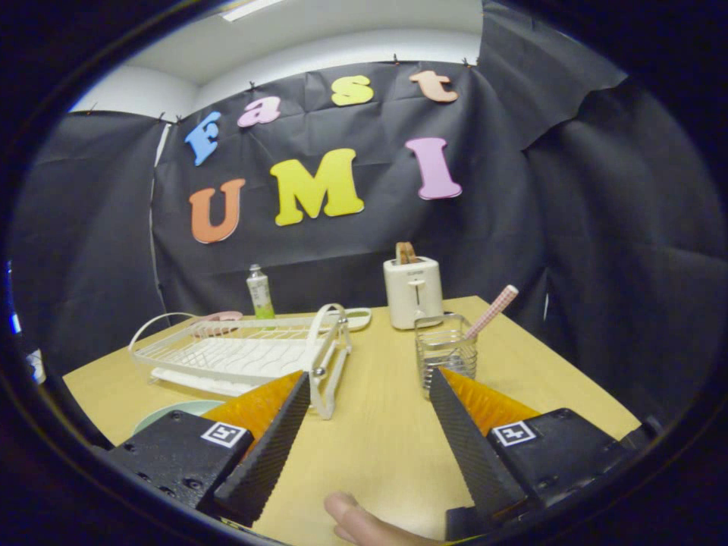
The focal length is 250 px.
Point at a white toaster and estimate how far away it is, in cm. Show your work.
Location: (414, 293)
Edge pixels: (387, 295), (440, 289)
Apparent size = √((440 - 387)² + (295 - 289)²) = 53 px
True size ≈ 12.0 cm
Distance = focal length · true size / apparent size = 250 · 12.0 / 53 = 56.6 cm
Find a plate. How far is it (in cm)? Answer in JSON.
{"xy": [199, 406], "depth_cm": 22.4}
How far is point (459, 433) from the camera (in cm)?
8.6
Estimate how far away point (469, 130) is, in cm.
77.9
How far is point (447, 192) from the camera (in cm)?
83.1
